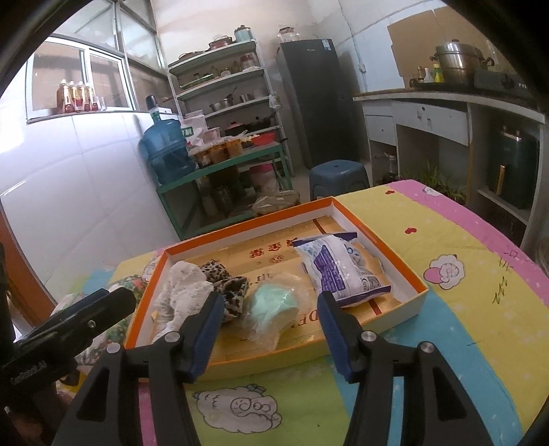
quick check: the point at (x=324, y=412) or the point at (x=337, y=265) closer to cam?
A) the point at (x=337, y=265)
B) the point at (x=324, y=412)
B
hey which is further back, the point at (x=169, y=176) or the point at (x=325, y=314)
A) the point at (x=169, y=176)
B) the point at (x=325, y=314)
A
I want to know how far the point at (x=408, y=125) is from the camera.
A) 0.430 meters
B) 0.755 meters
B
Looking at this photo, what's the depth of the point at (x=274, y=162)?
A) 3.655 meters
B) 1.933 meters
B
Tell me how far it is between the point at (x=169, y=176) and the point at (x=337, y=265).
A) 4.288 meters
B) 2.362 meters
C) 1.301 meters
C
Say the depth of the point at (x=187, y=309).
A) 0.096 meters
B) 0.151 meters
B
